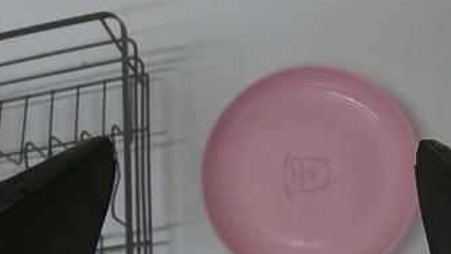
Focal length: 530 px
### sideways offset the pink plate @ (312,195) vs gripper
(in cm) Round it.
3 cm to the right

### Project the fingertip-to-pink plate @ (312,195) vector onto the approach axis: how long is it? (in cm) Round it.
approximately 15 cm

